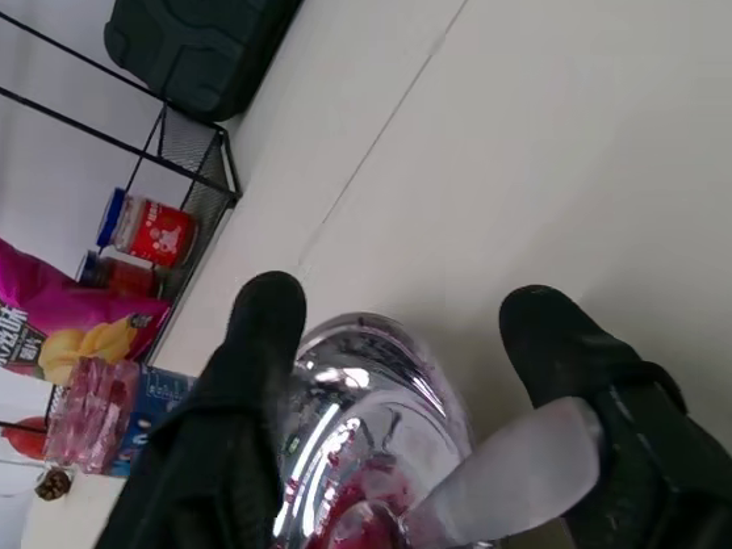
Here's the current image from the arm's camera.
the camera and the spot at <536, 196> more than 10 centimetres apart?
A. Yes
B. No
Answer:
A
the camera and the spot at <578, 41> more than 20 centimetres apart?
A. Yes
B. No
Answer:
B
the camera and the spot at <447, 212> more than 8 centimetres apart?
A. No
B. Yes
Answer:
B
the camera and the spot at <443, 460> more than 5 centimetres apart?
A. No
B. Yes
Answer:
B
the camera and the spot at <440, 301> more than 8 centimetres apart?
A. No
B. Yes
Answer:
B
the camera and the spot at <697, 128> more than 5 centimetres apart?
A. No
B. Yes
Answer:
B
